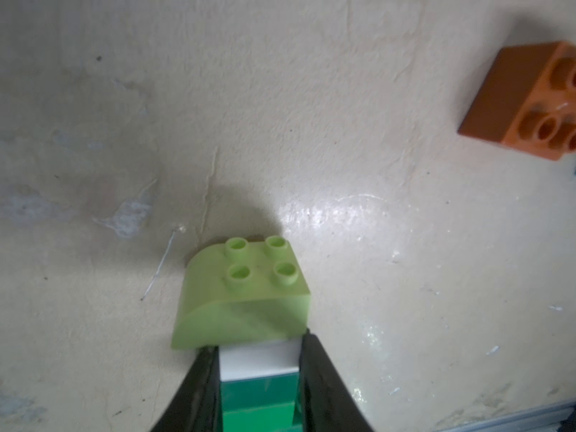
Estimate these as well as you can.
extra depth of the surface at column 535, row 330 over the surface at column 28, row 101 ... 0.135 metres
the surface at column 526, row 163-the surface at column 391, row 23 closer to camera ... the surface at column 391, row 23
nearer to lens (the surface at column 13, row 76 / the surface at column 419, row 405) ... the surface at column 13, row 76
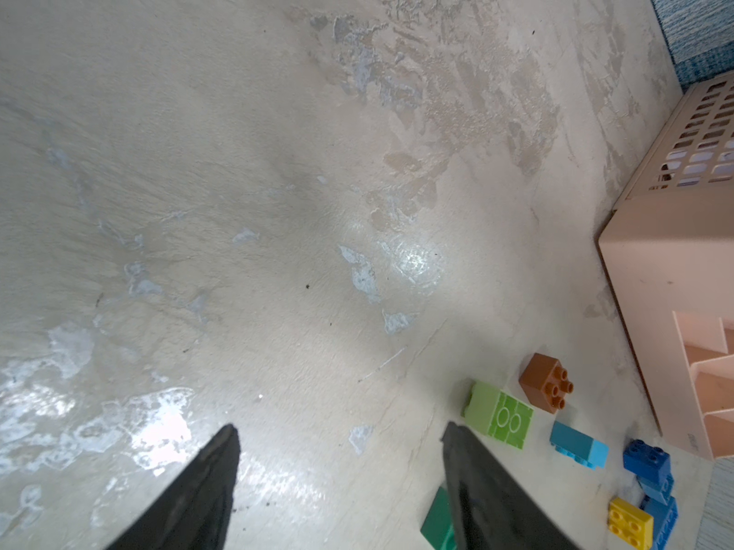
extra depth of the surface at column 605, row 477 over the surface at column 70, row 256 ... 0.248 metres
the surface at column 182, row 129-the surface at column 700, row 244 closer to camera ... the surface at column 182, row 129
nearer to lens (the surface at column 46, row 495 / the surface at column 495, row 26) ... the surface at column 46, row 495
